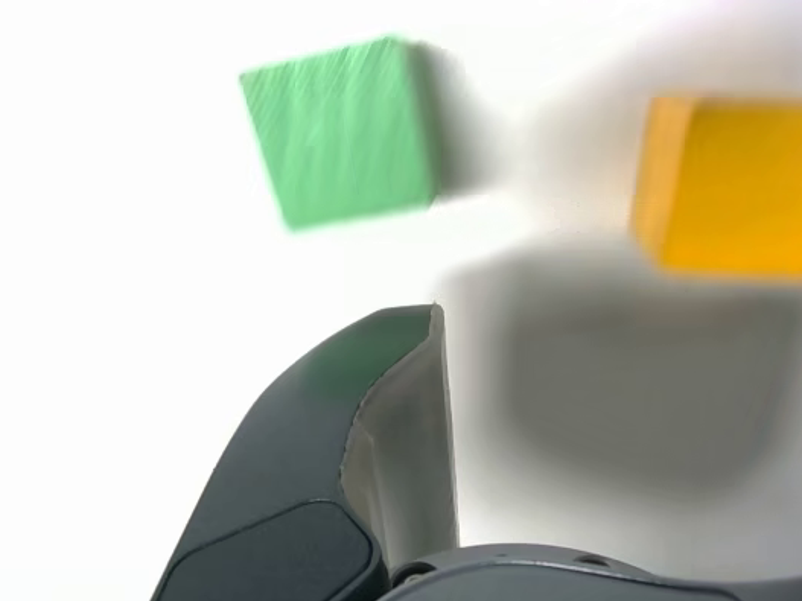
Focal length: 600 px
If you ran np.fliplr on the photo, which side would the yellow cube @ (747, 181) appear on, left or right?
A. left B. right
A
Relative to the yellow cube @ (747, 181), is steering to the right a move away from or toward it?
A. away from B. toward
B
